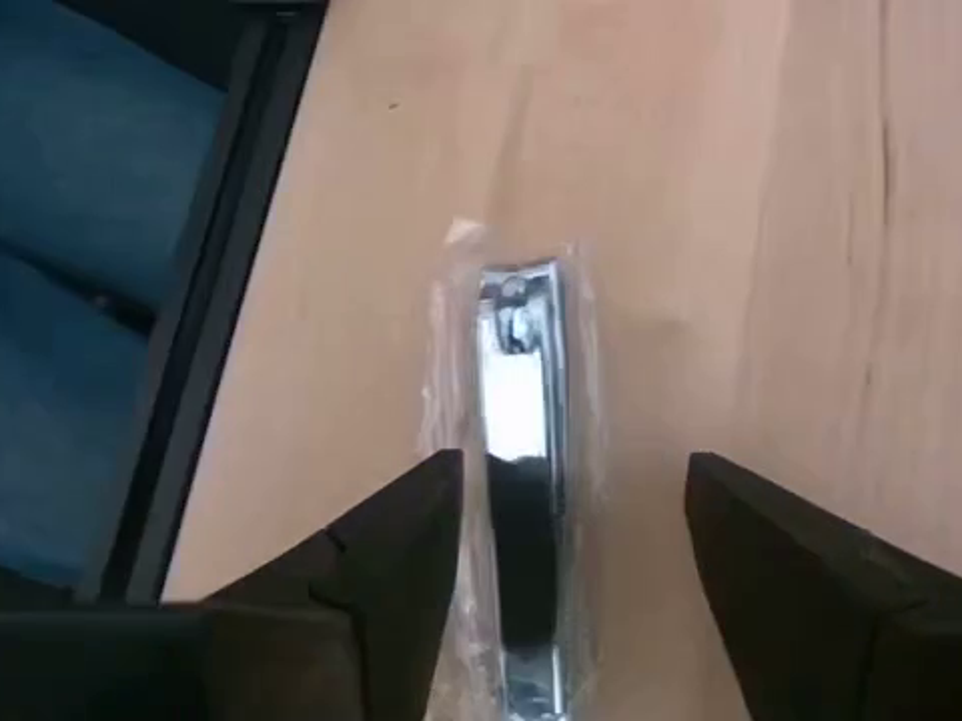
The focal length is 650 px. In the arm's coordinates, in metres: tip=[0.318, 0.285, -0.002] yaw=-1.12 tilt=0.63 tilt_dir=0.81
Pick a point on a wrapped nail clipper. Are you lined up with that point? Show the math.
Wrapped nail clipper: at (518, 433)
Going straight down, the gripper lands at: (594, 476)
Offset right in the picture ≈ -0.011 m
Offset up in the picture ≈ 0.007 m
Picture right, in the arm's axes = (cos(yaw), sin(yaw)) = (cos(-1.12), sin(-1.12)) = (0.436, -0.900)
Picture up, in the arm's axes = (-sin(yaw), cos(yaw)) = (0.900, 0.436)
Move = offset right × picture right + offset up × picture up = -0.011 × (0.436, -0.900) + 0.007 × (0.900, 0.436) = (0.002, 0.013) m
New position = tip + move = (0.318, 0.285) + (0.002, 0.013) = (0.320, 0.298) m
Length of the move = √(0.002² + 0.013²) = 0.013 m
Lined up (within 0.02 m)? 0.013 < 0.02, so yes
